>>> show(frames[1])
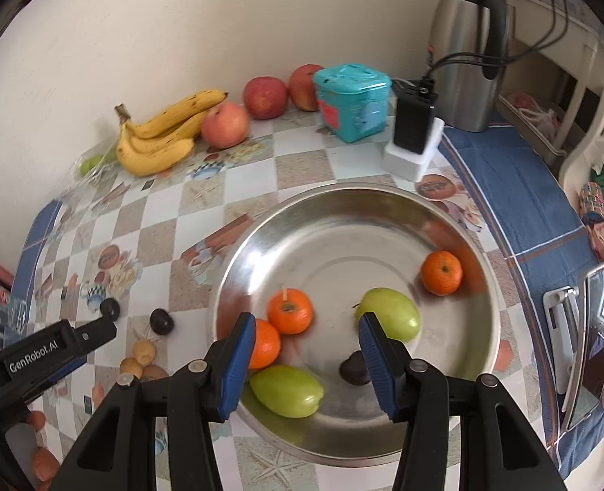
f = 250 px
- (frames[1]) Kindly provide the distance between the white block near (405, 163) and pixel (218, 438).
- about 33 cm
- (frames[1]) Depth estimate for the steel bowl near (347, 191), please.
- about 23 cm
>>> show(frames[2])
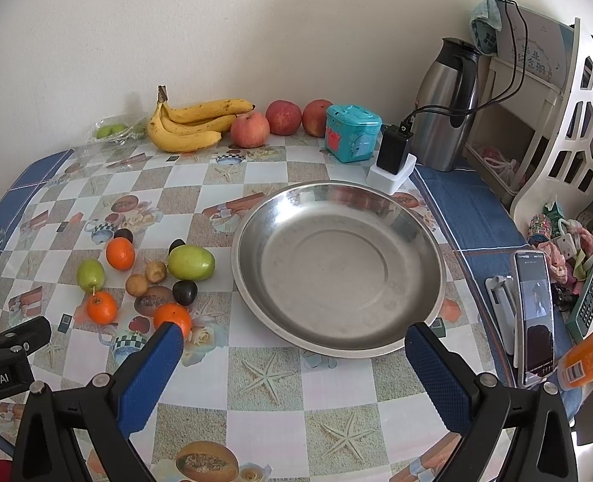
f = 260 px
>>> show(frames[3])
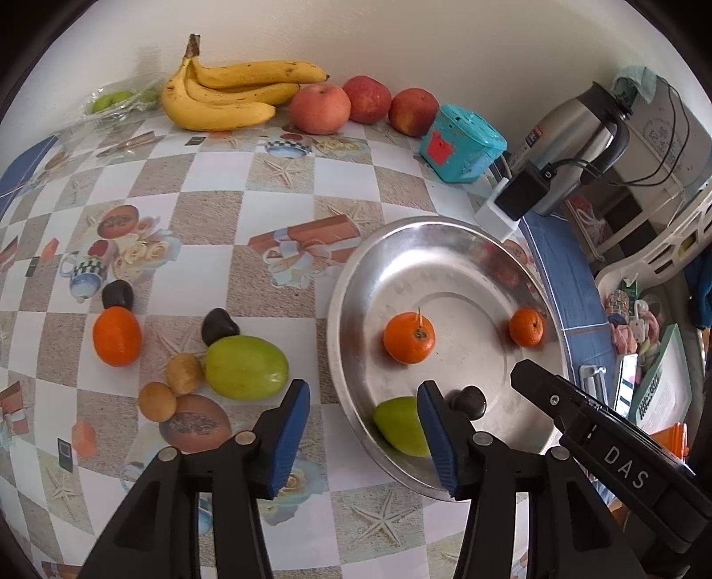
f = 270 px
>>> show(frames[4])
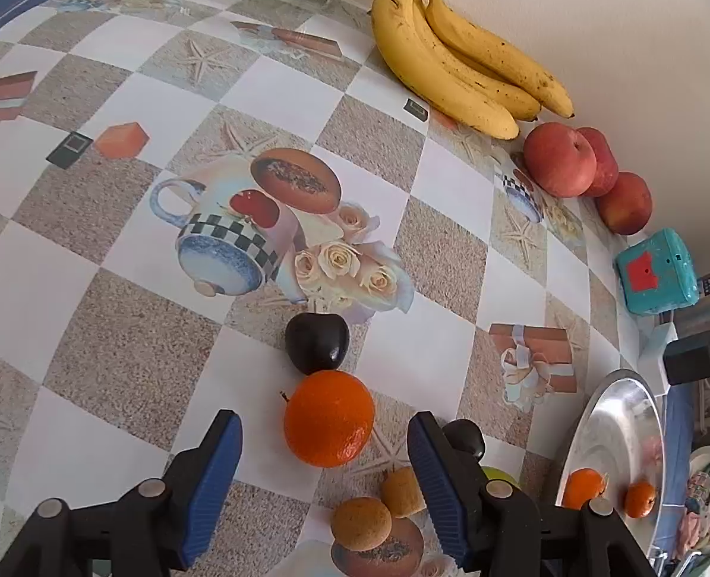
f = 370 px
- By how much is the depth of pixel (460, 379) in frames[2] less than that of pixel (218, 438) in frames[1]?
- 10 cm
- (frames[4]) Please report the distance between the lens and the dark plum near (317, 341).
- about 15 cm
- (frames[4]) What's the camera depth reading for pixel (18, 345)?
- about 11 cm
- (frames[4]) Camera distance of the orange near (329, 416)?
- about 13 cm
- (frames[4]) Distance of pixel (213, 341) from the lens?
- about 15 cm
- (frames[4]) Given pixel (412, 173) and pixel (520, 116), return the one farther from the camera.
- pixel (520, 116)
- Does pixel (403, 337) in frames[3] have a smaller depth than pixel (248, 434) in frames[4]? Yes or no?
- no
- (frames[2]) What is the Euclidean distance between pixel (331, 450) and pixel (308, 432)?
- about 3 cm
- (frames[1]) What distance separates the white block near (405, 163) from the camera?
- about 25 cm
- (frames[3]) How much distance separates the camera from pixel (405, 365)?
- about 20 cm
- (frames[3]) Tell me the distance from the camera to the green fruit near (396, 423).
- about 16 cm
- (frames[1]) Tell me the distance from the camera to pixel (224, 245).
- about 26 cm
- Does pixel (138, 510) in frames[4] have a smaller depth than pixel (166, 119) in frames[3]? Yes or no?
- yes
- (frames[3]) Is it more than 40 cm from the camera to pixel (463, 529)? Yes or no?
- no
